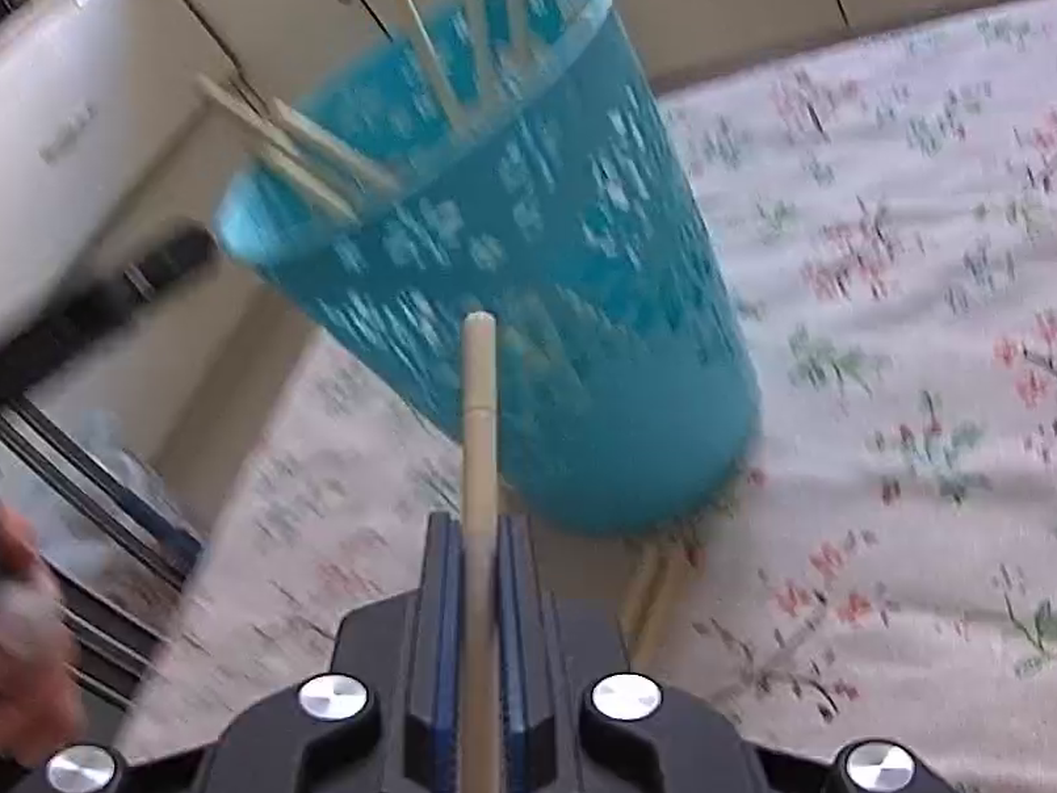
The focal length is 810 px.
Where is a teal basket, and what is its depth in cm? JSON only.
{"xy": [548, 306], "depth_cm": 19.9}
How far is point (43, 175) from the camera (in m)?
1.14
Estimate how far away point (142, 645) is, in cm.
59.6
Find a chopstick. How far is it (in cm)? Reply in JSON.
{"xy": [478, 516], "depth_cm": 12.7}
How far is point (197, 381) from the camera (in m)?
1.40
